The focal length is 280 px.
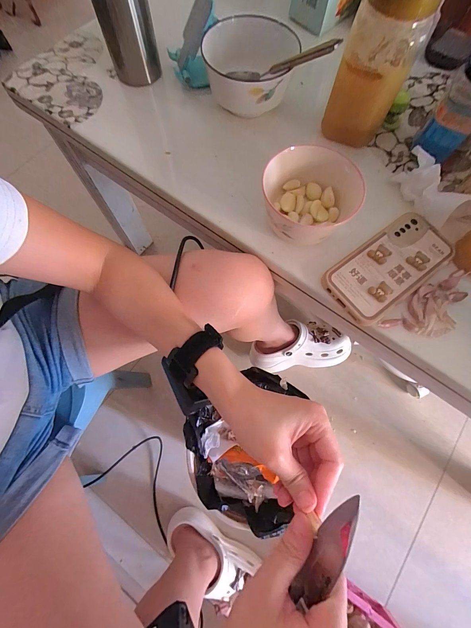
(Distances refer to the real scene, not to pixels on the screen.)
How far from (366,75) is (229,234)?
0.24 meters

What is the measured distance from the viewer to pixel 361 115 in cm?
35.8

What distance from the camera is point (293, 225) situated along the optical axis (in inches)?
11.65

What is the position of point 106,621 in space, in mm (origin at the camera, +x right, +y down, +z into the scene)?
(-123, 295, 265)

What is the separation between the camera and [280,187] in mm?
356

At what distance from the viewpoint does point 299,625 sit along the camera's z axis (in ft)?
0.58

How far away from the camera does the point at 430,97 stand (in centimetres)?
44.6

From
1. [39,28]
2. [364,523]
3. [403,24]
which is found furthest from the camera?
[39,28]

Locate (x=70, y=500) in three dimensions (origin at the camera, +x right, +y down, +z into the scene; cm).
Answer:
(-21.0, 23.7, 35.2)

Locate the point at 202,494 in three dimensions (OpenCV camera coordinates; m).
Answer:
(-0.053, 0.293, 0.449)

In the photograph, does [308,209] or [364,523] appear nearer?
[308,209]

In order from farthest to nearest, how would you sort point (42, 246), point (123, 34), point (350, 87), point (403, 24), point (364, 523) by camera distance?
1. point (364, 523)
2. point (123, 34)
3. point (350, 87)
4. point (403, 24)
5. point (42, 246)

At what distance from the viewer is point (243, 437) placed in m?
0.22

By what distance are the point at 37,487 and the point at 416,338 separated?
0.49 m

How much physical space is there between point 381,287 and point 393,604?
75.7 cm

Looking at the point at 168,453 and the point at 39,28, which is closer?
the point at 168,453

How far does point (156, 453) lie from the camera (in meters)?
0.70

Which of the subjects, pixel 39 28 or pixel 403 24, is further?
pixel 39 28

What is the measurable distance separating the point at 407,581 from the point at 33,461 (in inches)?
32.17

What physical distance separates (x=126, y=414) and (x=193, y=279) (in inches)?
22.39

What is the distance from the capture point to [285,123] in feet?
1.34

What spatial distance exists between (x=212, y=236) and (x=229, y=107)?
0.626ft

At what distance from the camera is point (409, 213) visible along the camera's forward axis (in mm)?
354
